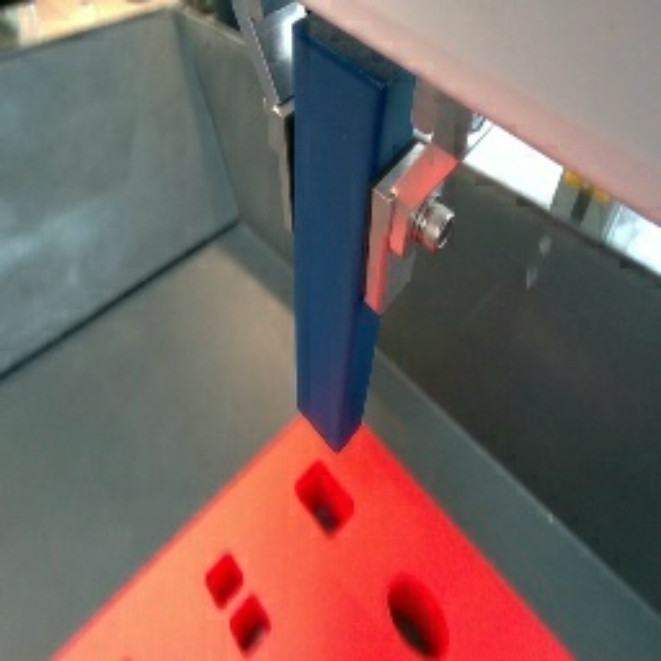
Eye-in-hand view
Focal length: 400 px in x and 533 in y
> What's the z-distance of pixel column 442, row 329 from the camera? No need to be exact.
Approximately 33 cm
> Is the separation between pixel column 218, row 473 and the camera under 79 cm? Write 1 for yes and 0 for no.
1
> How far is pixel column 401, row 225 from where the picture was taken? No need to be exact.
Approximately 12 cm
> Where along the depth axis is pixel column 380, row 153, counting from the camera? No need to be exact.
Approximately 11 cm
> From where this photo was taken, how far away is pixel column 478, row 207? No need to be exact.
Approximately 29 cm
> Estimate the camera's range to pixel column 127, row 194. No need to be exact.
Approximately 44 cm
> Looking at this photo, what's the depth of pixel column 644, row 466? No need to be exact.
Approximately 26 cm
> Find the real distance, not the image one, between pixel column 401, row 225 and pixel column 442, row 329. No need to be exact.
Approximately 23 cm
